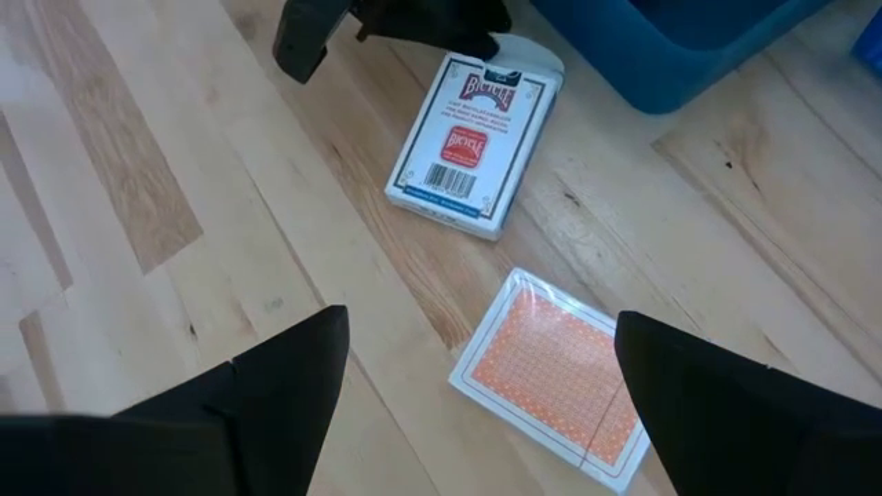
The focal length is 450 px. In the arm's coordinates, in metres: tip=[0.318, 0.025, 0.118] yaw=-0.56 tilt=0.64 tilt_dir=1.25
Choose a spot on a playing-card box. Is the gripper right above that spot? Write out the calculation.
Playing-card box: pixel (538, 369)
Where the gripper would land: (504, 348)
Offset right in the picture ≈ 0.016 m
Offset up in the picture ≈ -0.010 m
Picture right, in the arm's axes = (cos(yaw), sin(yaw)) = (cos(-0.56), sin(-0.56)) = (0.847, -0.531)
Picture up, in the arm's axes = (-sin(yaw), cos(yaw)) = (0.531, 0.847)
Move = offset right · picture right + offset up · picture up = 0.016 · (0.847, -0.531) + (-0.010) · (0.531, 0.847) = (0.008, -0.017) m
Goal = tip + move = (0.318, 0.025) + (0.008, -0.017) = (0.326, 0.008) m
Distance to move = √(0.008² + (-0.017)²) = 0.019 m
Lined up (within 0.02 m)? 0.019 < 0.02, so yes
